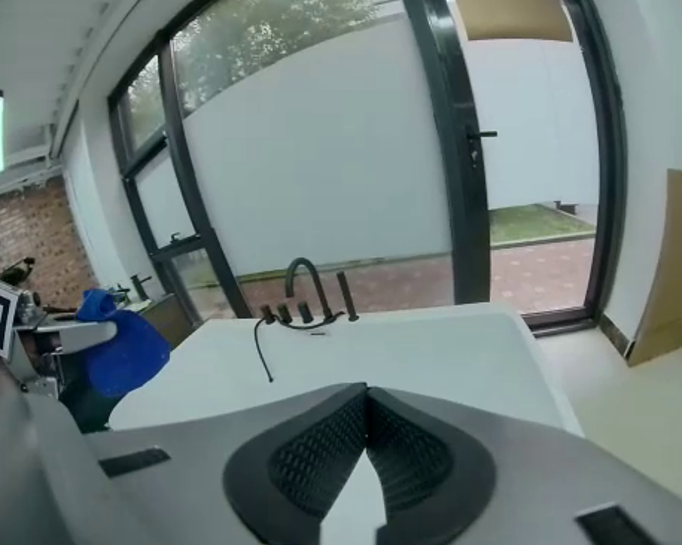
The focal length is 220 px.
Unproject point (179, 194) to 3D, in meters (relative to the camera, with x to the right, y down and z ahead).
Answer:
(-1.171, -0.555, 1.427)

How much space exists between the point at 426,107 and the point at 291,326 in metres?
1.084

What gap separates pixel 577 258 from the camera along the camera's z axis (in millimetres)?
840

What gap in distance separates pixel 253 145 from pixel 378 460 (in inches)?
55.49

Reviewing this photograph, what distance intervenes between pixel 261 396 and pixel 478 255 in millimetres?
1266

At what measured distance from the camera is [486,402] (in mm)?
633

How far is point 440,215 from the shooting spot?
977 millimetres

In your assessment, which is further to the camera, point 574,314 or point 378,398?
point 574,314

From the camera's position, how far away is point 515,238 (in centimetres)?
92.1

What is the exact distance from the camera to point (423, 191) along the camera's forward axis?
95.8 centimetres

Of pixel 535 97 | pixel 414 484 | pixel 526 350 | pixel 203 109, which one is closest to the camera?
pixel 414 484

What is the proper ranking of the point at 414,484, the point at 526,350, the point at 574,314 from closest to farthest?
1. the point at 414,484
2. the point at 526,350
3. the point at 574,314

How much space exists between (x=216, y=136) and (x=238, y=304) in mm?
1158

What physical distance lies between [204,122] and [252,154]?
1.489 feet

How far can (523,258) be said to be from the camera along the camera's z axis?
3.238 feet

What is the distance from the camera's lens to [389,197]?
102.2 cm

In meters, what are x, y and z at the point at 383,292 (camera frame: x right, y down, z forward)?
(0.238, 0.114, 1.244)

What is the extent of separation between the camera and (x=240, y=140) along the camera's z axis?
114.9cm

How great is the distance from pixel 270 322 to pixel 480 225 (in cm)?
104.0

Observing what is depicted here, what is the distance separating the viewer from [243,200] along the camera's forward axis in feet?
4.290

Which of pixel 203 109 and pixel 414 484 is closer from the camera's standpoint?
pixel 414 484

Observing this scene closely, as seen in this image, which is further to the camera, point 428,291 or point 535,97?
point 428,291

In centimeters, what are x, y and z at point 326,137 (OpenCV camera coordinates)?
(-8.1, -64.8, 99.9)
